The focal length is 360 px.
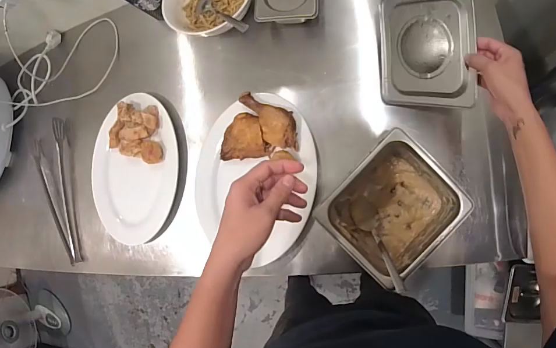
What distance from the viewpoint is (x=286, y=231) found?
568 mm

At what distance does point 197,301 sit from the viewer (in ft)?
1.116

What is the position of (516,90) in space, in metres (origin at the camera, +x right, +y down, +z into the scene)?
(0.279, -0.106, 0.348)

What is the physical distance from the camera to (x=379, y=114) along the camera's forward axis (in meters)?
2.987

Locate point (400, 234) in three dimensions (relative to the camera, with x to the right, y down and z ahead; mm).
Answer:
(192, 93, 533)

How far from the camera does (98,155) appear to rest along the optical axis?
67.4cm

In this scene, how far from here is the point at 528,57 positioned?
3.356ft

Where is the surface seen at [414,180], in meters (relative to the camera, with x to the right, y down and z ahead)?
(0.217, 0.008, 0.543)

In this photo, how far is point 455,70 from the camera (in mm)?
430

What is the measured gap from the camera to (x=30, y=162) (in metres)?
0.731

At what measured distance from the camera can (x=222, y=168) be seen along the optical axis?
0.615 meters

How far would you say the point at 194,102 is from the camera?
4.178m
